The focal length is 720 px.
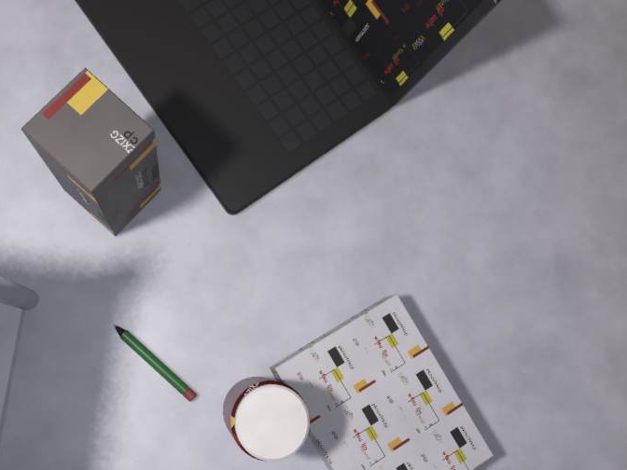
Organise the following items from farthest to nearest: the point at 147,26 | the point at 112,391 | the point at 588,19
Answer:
the point at 588,19
the point at 147,26
the point at 112,391

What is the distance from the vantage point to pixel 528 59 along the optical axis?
0.779 metres

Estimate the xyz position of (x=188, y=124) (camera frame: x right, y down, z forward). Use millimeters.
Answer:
(-120, -106, 688)

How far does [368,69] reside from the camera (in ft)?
2.390

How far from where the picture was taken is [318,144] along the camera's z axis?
2.326 feet

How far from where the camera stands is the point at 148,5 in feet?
2.298

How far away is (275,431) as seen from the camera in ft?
1.774

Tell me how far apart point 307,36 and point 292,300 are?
0.866 ft

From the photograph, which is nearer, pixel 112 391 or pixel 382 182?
pixel 112 391

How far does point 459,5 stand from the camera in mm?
592

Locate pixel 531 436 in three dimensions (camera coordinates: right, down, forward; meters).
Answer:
(0.211, 0.196, 0.712)

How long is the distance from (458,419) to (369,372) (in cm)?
9.2

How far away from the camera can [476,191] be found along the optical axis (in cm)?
74.4

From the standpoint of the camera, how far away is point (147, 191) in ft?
2.097

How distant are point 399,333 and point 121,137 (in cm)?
31.0

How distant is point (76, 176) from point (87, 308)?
206mm

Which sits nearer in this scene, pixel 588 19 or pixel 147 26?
pixel 147 26

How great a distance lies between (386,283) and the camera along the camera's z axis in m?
0.711

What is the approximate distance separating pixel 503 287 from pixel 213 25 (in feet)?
1.275

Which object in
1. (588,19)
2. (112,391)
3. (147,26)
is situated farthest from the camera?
(588,19)

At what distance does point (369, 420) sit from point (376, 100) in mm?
311

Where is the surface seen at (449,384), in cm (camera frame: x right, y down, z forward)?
(12.3, 13.6, 66.1)

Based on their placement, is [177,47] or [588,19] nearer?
[177,47]
